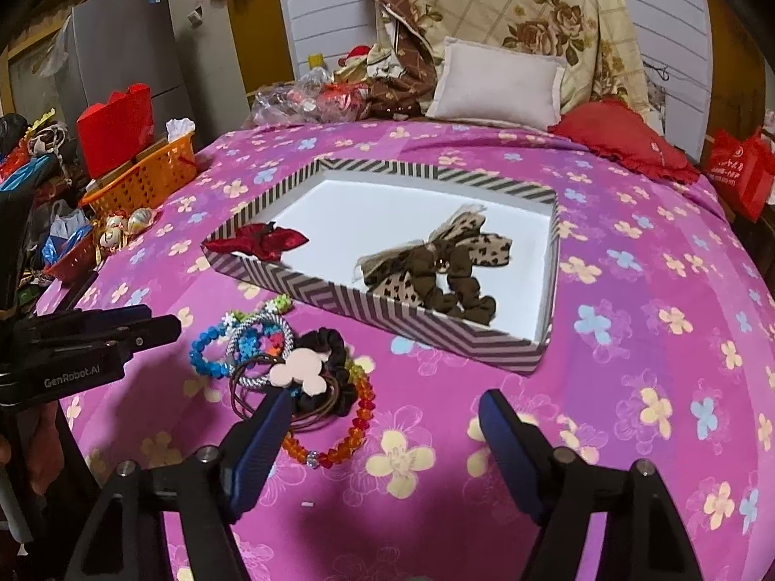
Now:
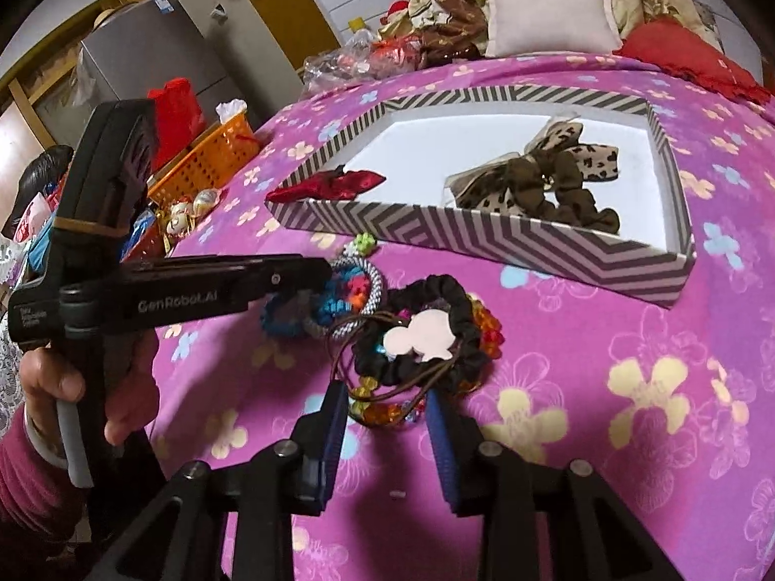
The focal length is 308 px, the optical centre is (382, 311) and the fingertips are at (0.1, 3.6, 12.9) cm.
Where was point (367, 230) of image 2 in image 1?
[288, 291]
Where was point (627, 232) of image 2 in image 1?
[499, 316]
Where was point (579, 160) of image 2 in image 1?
[475, 249]
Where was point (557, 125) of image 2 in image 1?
[463, 216]
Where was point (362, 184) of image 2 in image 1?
[288, 242]
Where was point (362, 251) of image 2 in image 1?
[280, 309]
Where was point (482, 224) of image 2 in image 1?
[380, 305]
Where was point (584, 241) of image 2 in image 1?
[457, 327]
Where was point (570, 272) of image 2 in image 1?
[446, 346]
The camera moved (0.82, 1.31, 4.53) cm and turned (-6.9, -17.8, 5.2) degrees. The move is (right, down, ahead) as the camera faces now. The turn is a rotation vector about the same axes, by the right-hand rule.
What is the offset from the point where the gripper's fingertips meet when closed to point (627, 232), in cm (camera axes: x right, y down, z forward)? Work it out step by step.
Same point in image 1: (499, 316)
Lens distortion: too large to triangulate
Estimated depth ≈ 13.3 cm
Right of the camera ≈ 14.4 cm
Down from the camera ≈ -4.7 cm
Offset = (right, down, depth) - fingertips = (14.4, -4.7, 13.3) - (0.1, 3.6, 12.9) = (14.3, -8.3, 0.4) cm
Between the fingers? no
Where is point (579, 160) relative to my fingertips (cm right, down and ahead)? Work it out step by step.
Same point in image 1: (475, 249)
Lens distortion: too large to triangulate
Estimated depth ≈ 15.8 cm
Right of the camera ≈ 13.4 cm
Down from the camera ≈ -10.3 cm
Offset = (right, down, depth) - fingertips = (13.4, -10.3, 15.8) - (0.1, 3.6, 12.9) = (13.3, -13.9, 2.9) cm
Between the fingers? no
